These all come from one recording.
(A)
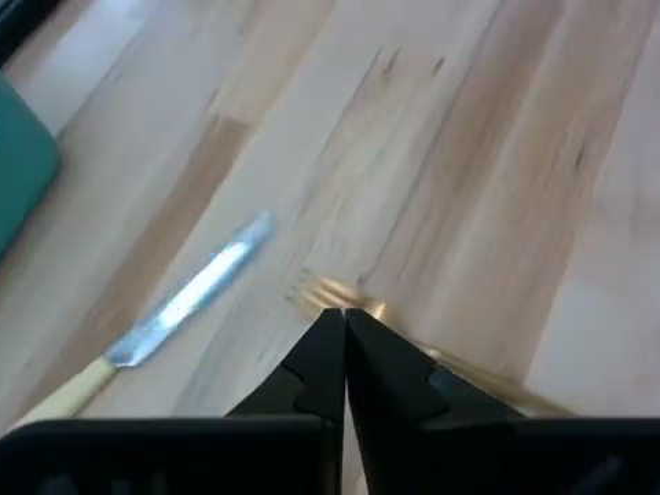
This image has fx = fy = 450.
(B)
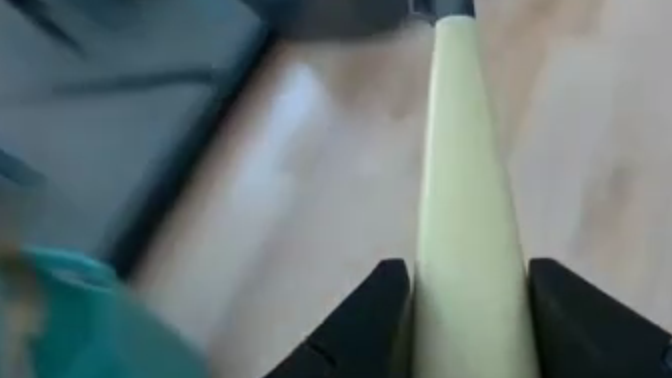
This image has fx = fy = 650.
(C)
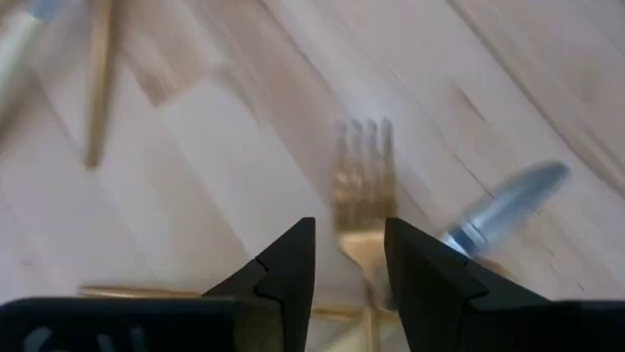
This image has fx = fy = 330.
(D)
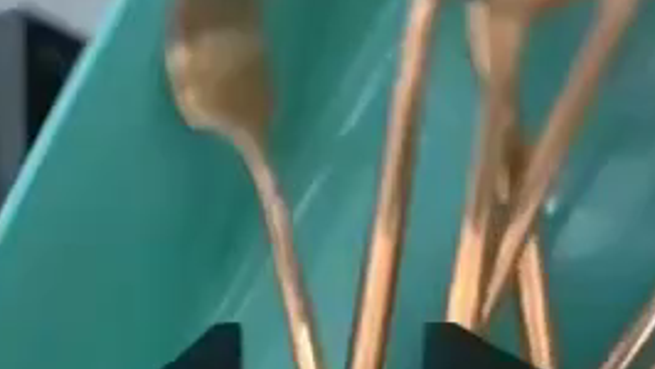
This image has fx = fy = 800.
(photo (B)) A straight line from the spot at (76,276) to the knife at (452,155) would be 0.253 m long.
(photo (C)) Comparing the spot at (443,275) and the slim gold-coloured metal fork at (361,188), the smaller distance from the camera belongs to the spot at (443,275).
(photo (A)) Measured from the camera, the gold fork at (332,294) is 0.212 m away.
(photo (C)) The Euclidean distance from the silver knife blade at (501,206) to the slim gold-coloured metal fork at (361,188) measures 0.066 m.
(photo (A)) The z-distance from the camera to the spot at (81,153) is 0.276 m.
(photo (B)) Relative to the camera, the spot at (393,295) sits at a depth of 0.090 m.
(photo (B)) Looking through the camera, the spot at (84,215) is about 2.371 m away.
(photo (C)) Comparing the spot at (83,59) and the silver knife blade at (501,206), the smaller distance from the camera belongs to the silver knife blade at (501,206).
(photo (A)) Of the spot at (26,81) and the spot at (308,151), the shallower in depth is the spot at (308,151).
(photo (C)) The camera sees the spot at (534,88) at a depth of 0.160 m.
